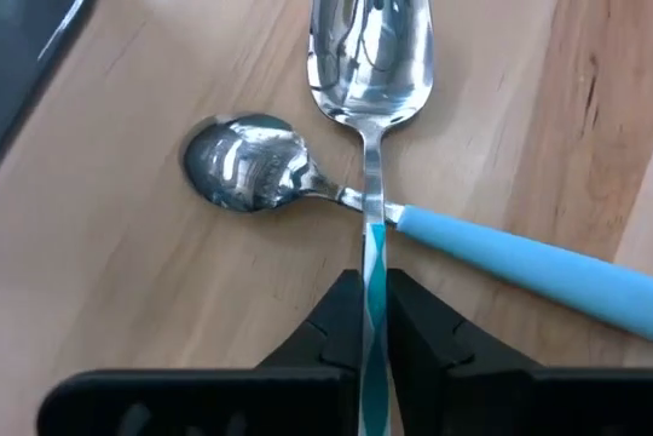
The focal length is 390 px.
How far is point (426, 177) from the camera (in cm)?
11.0
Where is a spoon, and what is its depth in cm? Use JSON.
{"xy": [249, 167], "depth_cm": 10.5}
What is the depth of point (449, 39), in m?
0.115
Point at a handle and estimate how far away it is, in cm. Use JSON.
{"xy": [629, 298], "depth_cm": 9.6}
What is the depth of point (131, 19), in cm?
11.8
